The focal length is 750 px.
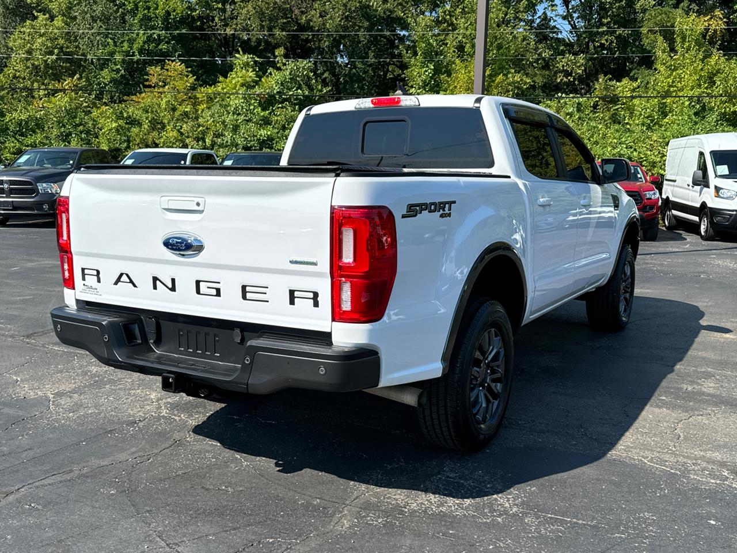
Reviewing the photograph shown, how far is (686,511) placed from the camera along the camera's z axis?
11.5 feet

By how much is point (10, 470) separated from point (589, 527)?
9.58ft

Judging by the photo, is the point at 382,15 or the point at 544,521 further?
the point at 382,15

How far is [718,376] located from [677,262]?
7407 mm

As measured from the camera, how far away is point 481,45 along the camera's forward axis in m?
14.6

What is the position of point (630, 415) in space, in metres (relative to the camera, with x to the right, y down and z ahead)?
(1.71, 0.90, 4.86)

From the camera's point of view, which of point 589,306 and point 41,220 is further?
point 41,220

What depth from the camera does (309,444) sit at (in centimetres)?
429

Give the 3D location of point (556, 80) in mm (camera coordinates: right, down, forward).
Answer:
(11074, -11549, 43938)

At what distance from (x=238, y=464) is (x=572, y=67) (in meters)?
43.2

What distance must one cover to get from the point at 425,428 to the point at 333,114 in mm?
2722

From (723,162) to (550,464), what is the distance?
14303mm

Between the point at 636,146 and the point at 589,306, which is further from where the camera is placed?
the point at 636,146

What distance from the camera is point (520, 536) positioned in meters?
3.27

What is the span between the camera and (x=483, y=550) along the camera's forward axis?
124 inches

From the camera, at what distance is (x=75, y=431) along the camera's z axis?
4.50 metres

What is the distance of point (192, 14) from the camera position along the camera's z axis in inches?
1973

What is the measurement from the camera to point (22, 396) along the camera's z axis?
5.16m

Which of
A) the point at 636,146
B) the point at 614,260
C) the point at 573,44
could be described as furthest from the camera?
the point at 573,44

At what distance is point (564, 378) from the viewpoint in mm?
5664

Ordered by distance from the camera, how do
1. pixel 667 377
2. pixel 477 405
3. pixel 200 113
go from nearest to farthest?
pixel 477 405 → pixel 667 377 → pixel 200 113

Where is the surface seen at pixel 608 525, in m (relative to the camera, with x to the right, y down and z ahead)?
(1.08, 1.12, 3.36)

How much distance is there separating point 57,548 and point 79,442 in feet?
4.10
